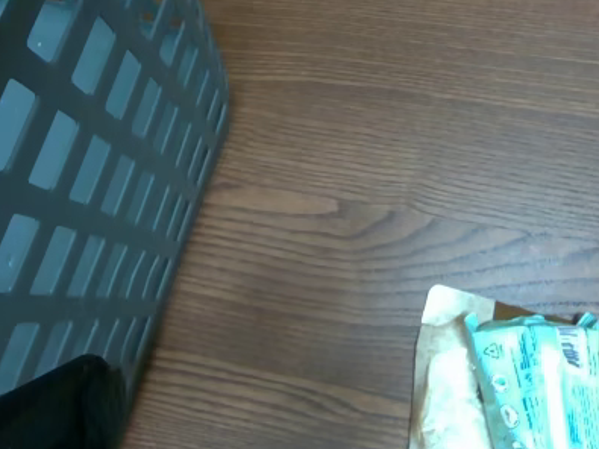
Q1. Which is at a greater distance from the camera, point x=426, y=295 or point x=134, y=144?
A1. point x=426, y=295

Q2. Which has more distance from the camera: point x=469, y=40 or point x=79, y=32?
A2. point x=469, y=40

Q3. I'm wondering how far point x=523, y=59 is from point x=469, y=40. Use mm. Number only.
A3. 43

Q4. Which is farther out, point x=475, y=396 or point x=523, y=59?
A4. point x=523, y=59

